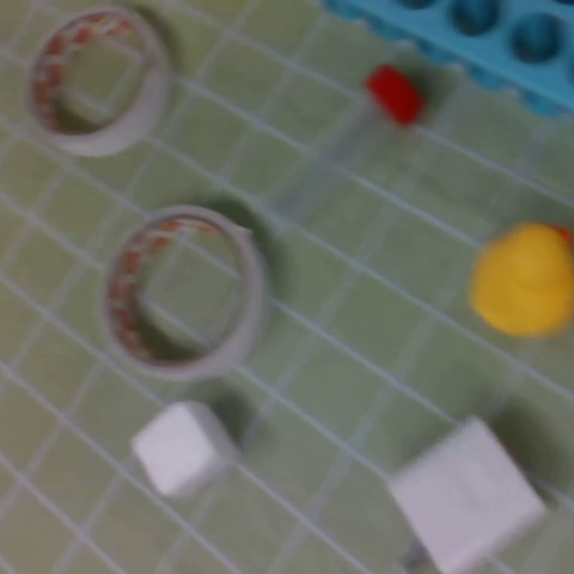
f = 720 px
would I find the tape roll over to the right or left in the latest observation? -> left
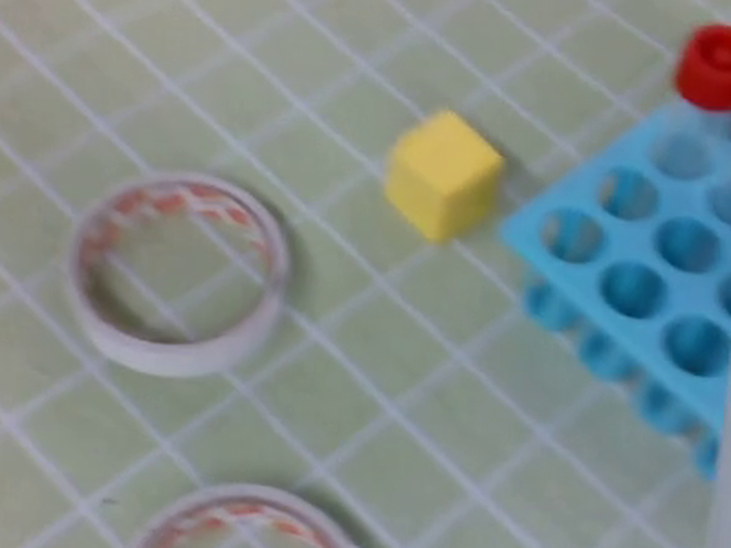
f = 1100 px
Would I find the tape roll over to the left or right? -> left
